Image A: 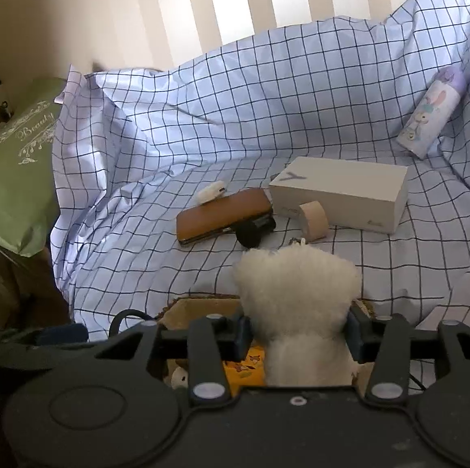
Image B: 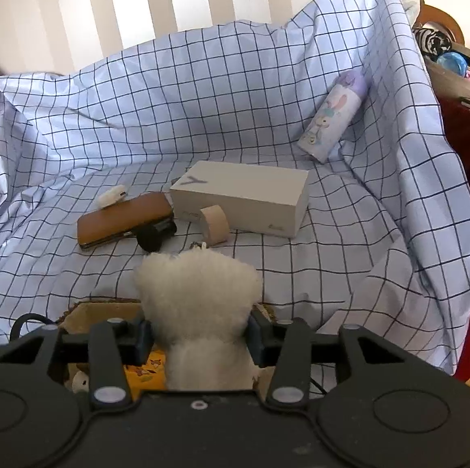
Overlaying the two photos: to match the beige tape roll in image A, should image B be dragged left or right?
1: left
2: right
2: right
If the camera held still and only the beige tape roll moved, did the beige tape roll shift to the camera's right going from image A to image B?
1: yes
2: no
2: no
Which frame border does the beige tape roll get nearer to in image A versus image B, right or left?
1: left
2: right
2: right
